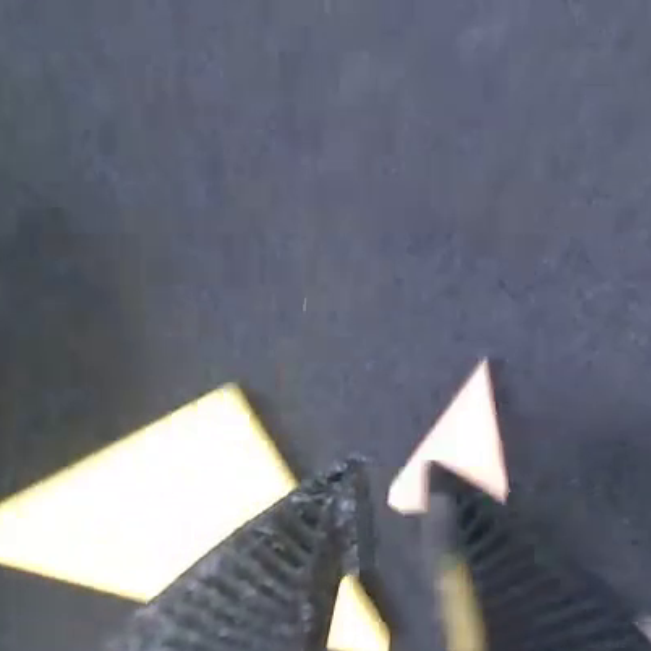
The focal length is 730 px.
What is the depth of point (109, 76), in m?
0.154
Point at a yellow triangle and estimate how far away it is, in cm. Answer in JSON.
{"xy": [140, 502], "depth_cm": 16.9}
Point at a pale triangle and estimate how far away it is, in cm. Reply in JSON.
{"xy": [463, 429], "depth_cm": 16.6}
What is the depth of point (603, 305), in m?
0.160
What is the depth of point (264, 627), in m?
0.090
